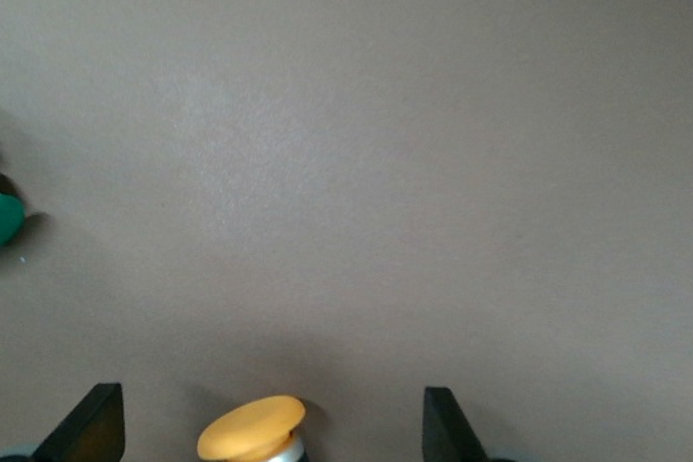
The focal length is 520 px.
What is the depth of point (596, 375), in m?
0.187
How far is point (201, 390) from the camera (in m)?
0.202
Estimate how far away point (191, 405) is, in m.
0.201
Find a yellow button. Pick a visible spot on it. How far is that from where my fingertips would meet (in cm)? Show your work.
Where the fingertips would meet: at (278, 398), depth ≈ 16.4 cm
Yellow button: at (254, 432), depth ≈ 16.9 cm
Ahead = object depth − fingertip depth = 16.9 − 16.4 = 0.5 cm
Right of the fingertips ≈ -0.8 cm
Down from the fingertips ≈ 1.3 cm
Distance = √(ahead² + right² + down²) = √(0.5² + (-0.8)² + 1.3²) = 1.6 cm
